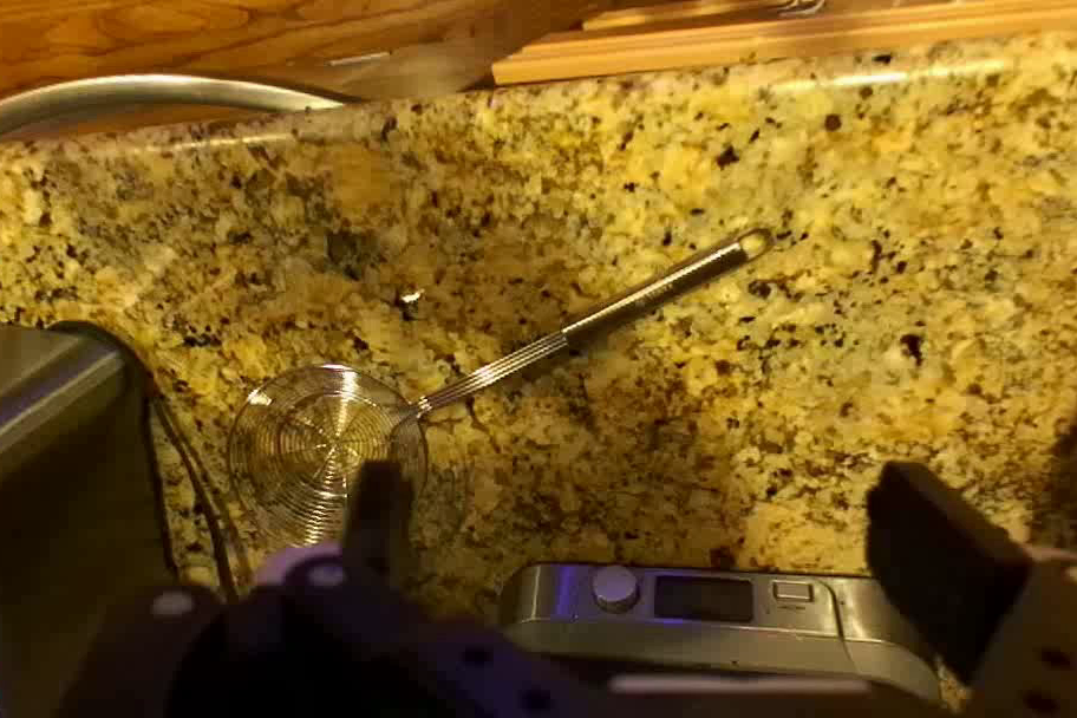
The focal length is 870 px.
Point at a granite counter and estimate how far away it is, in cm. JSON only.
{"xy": [900, 177], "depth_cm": 48.1}
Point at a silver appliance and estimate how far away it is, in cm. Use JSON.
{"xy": [699, 614], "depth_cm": 58.2}
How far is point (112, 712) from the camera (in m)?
0.09
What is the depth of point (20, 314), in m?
0.67
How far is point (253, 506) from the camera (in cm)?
70.8
